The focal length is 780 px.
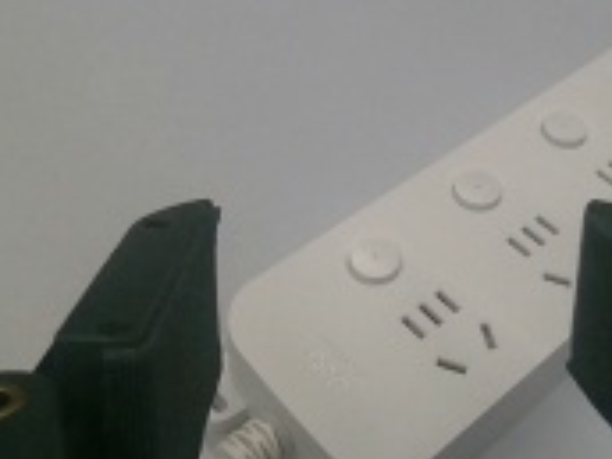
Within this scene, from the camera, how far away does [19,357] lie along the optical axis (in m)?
0.228

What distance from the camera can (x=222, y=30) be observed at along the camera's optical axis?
33.0cm

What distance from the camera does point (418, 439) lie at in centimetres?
18.1

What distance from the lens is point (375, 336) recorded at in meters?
0.198

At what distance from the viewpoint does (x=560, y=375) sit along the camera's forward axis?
0.714 ft

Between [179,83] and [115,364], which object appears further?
[179,83]

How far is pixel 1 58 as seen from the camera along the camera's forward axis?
314 millimetres

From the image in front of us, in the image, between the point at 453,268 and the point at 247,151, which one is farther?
the point at 247,151

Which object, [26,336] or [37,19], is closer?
[26,336]

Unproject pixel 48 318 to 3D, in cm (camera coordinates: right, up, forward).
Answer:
(-7.8, -2.7, 23.6)

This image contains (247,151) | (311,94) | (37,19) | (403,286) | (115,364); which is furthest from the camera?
(37,19)

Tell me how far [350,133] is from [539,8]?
0.405ft

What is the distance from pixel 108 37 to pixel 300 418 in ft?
0.673

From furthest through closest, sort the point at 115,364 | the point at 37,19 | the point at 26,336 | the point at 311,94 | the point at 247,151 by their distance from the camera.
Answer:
the point at 37,19 → the point at 311,94 → the point at 247,151 → the point at 26,336 → the point at 115,364

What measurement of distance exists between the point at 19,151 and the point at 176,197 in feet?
0.206

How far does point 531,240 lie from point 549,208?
0.015 metres

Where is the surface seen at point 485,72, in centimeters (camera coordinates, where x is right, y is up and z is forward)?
(7.4, 6.5, 31.6)

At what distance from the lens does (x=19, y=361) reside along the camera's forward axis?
0.227m

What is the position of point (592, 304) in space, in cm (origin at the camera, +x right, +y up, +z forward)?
(3.5, -0.9, 9.5)

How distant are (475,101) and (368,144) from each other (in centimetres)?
5.1

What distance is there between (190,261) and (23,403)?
0.082 ft

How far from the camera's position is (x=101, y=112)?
29.5 cm

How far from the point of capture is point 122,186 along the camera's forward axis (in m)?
0.271
